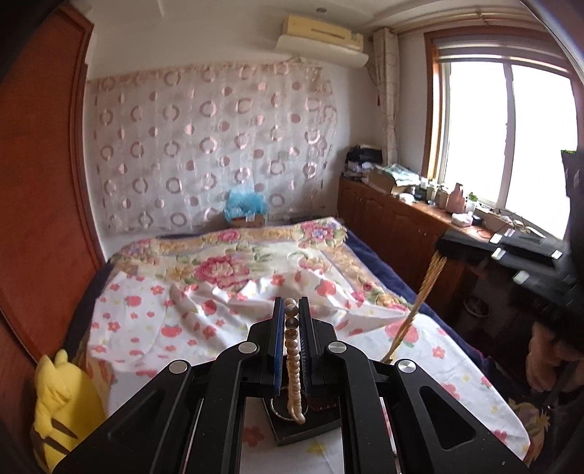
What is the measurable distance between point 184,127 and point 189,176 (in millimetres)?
434

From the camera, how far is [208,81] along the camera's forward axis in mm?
1389

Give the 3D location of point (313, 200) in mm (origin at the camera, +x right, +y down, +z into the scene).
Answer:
(221, -478, 2214)

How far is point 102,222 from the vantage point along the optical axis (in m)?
1.54

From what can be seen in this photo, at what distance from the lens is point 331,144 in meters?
2.01

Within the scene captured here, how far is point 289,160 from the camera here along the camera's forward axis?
6.435ft

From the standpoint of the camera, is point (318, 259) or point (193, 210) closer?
point (318, 259)

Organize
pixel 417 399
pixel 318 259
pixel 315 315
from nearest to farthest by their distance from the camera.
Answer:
pixel 417 399 < pixel 315 315 < pixel 318 259

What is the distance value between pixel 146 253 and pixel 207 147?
107.1cm

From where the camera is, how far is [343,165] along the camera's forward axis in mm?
2172

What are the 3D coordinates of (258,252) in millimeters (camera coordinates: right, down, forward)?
(-181, 25, 1222)

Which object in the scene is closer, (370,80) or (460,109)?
(460,109)

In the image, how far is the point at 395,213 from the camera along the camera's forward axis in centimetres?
159.1

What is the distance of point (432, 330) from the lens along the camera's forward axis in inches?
16.12

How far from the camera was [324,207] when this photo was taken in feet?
7.57

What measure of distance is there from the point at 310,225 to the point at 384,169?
2.640 ft

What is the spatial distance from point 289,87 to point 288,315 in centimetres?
210.8
